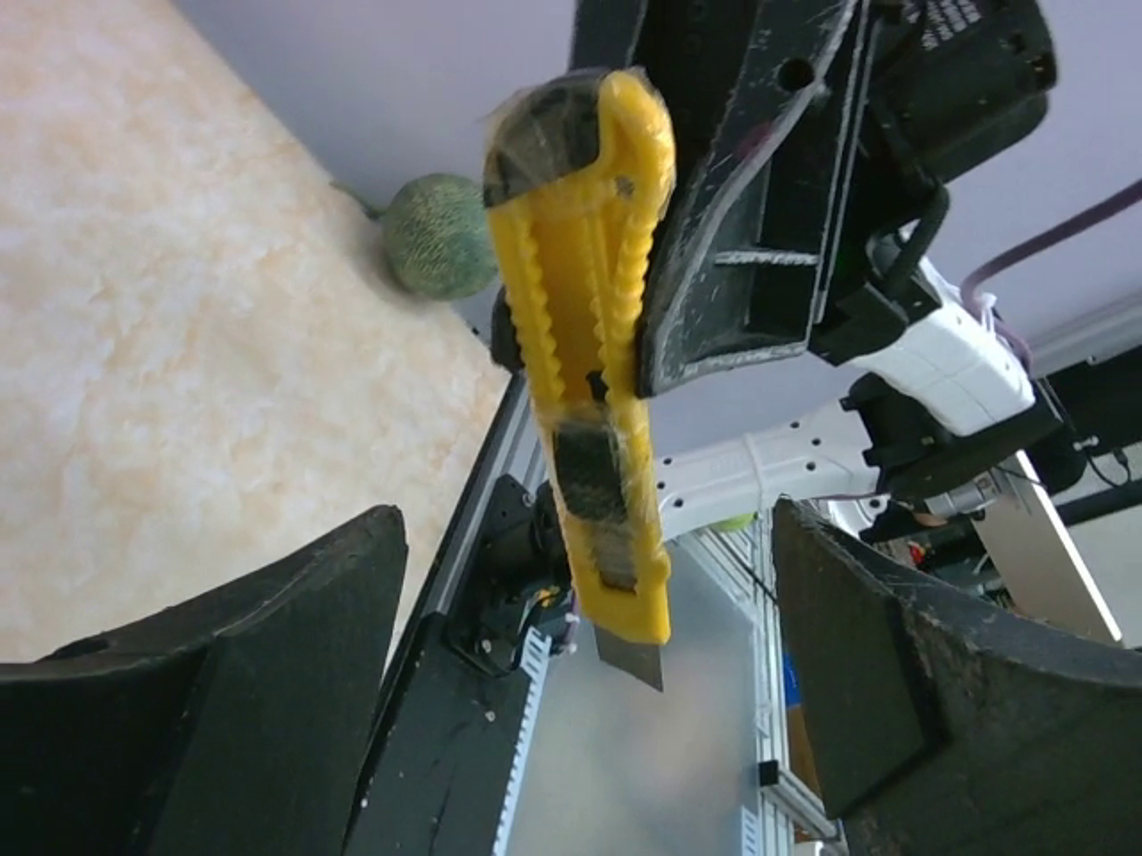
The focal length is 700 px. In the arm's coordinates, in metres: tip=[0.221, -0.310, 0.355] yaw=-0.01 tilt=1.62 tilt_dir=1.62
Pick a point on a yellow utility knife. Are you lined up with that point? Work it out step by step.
Yellow utility knife: at (580, 150)
Going straight down, the gripper lands at: (584, 518)
Error right in the image ≈ -0.056 m
Error up in the image ≈ 0.013 m
Image right, in the arm's axes = (cos(yaw), sin(yaw)) = (cos(-0.01), sin(-0.01)) = (1.000, -0.010)
Image up, in the arm's axes = (-sin(yaw), cos(yaw)) = (0.010, 1.000)
Move = error right × image right + error up × image up = -0.056 × (1.000, -0.010) + 0.013 × (0.010, 1.000) = (-0.056, 0.014) m
New position = tip + move = (0.221, -0.310) + (-0.056, 0.014) = (0.165, -0.296) m
Length of the move = √((-0.056)² + 0.014²) = 0.058 m
Lined up (within 0.02 m)? 0.058 ≥ 0.02, so no
